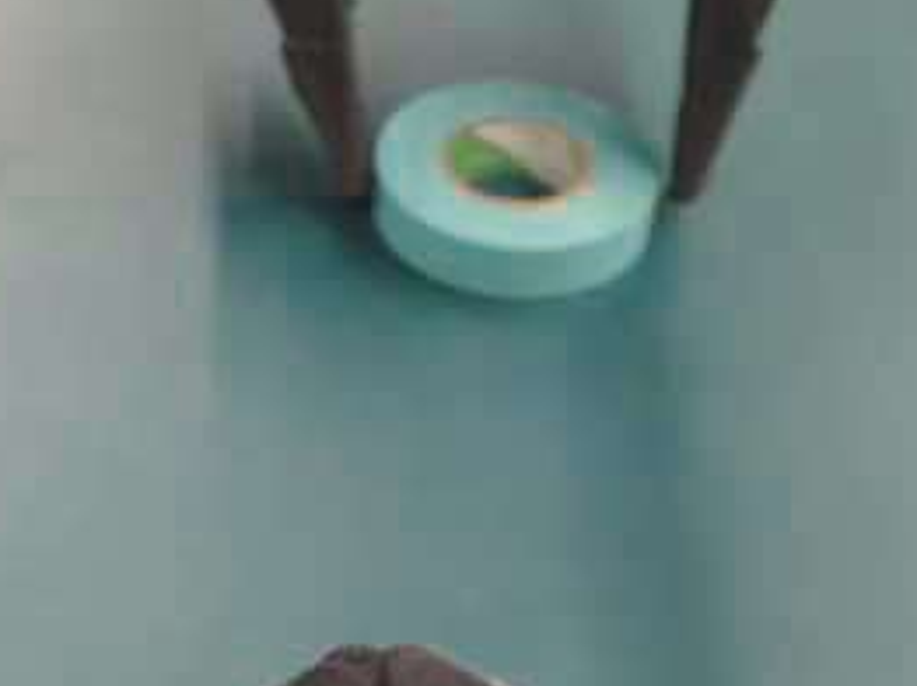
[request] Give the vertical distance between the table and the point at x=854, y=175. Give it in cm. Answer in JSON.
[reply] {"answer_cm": 0.0}
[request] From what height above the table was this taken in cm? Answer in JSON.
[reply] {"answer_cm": 26.2}
